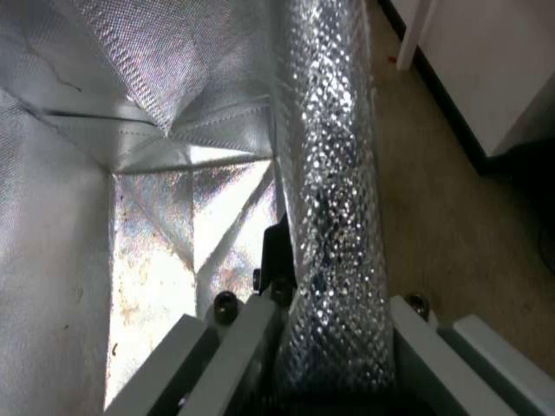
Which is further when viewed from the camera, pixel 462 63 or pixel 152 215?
pixel 462 63

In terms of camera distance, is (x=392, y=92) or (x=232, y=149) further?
(x=392, y=92)

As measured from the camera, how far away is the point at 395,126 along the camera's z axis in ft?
3.198

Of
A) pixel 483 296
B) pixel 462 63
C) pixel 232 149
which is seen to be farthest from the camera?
pixel 462 63

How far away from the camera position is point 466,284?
74.6 centimetres

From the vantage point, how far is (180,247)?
0.872 ft

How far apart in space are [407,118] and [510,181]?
34.5 centimetres

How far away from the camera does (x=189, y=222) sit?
265 millimetres

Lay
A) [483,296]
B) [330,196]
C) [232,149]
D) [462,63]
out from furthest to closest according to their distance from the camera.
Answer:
[462,63] > [483,296] > [232,149] > [330,196]

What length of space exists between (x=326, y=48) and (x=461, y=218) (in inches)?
36.25

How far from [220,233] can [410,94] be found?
1.003m

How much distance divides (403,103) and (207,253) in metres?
0.970

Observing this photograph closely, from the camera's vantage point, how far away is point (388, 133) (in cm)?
96.1

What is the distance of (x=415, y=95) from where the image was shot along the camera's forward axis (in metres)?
1.040

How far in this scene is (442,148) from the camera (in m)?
0.939

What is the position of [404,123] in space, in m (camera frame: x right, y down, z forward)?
(0.443, -0.226, 0.980)

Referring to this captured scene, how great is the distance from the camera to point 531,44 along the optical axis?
711mm

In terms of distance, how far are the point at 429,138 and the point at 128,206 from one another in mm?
968

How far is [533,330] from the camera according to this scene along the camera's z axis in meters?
0.703

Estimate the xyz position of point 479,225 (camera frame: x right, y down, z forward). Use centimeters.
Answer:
(59.4, 3.3, 82.3)

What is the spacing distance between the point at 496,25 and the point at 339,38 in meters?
0.996

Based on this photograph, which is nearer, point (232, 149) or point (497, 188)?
point (232, 149)

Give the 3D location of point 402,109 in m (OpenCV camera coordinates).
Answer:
(0.449, -0.272, 1.009)
